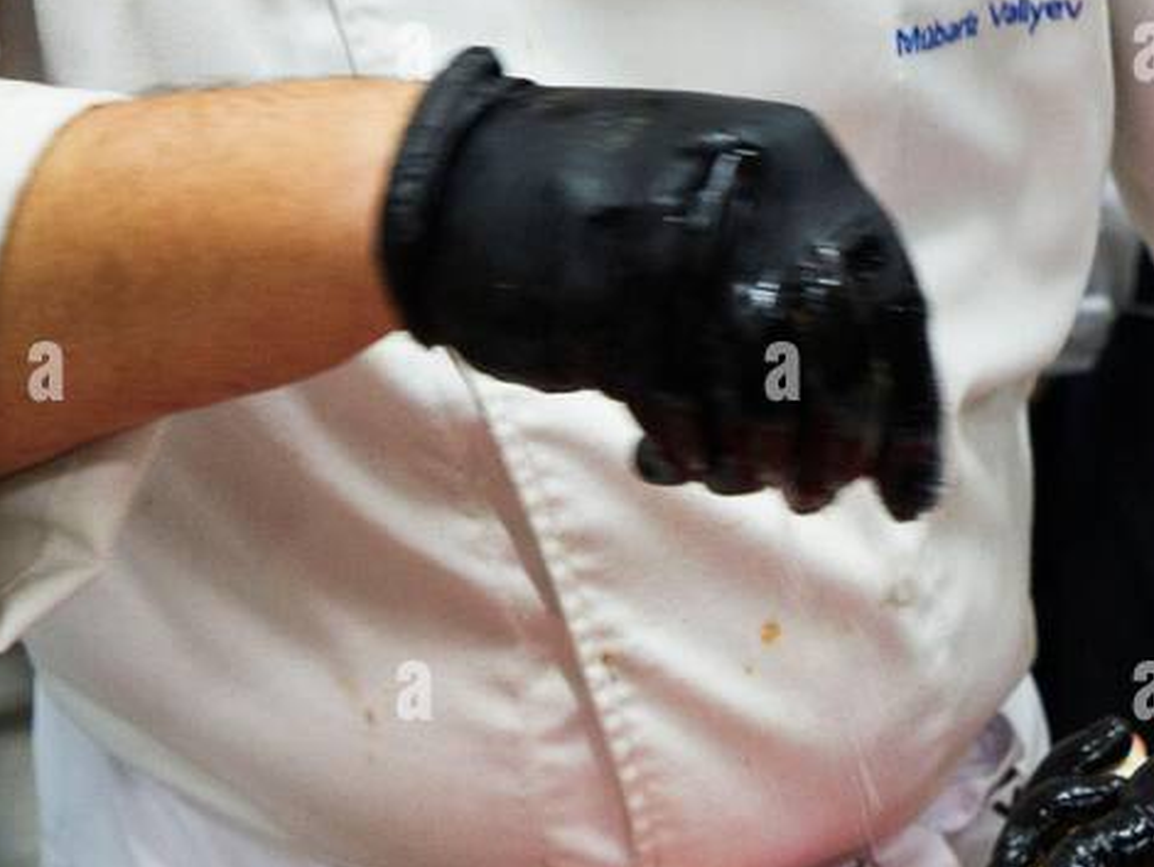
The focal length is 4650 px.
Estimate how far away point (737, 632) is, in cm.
154.8
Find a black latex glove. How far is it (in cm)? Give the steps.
Location: (671, 278)
Opposite edges: (403, 138), (941, 418)
Size in the image = sqrt((941 - 403)^2 + (418 - 138)^2) = 607 px
Physical size: about 16.9 cm
Depth = focal length * physical size / size in the image = 4650 * 16.9 / 607 = 129.5 cm
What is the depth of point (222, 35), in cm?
145.8
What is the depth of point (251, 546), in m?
1.52
